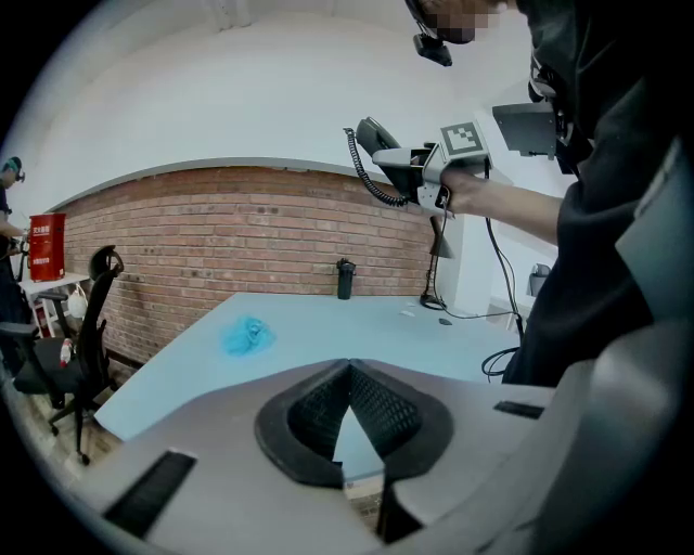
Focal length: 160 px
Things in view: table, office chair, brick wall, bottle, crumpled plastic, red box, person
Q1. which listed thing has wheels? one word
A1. chair

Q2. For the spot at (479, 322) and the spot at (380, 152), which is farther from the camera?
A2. spot at (479, 322)

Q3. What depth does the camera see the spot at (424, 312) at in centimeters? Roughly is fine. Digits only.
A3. 74

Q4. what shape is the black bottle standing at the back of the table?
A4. upright cylinder

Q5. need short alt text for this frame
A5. Fisheye view past gripper jaws of a light blue table with crumpled blue plastic and a bottle, as a person holds up a handheld device.

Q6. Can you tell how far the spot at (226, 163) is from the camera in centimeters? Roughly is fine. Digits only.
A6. 60

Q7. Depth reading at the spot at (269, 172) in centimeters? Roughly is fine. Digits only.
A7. 73

